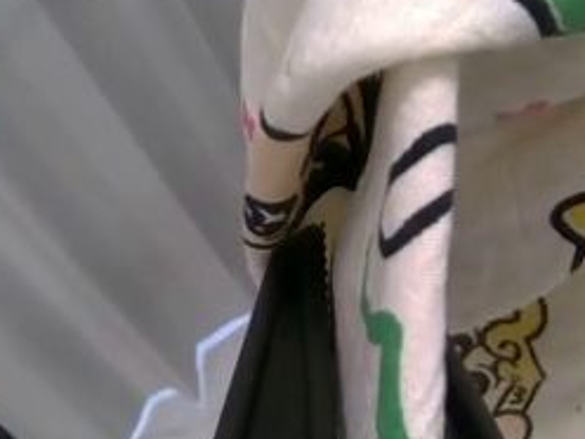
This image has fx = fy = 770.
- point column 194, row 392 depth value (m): 1.6
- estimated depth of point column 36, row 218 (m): 1.3
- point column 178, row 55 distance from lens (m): 1.4
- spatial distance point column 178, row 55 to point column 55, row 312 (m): 0.5
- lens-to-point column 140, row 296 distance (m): 1.5
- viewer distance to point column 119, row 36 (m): 1.3
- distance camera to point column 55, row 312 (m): 1.4
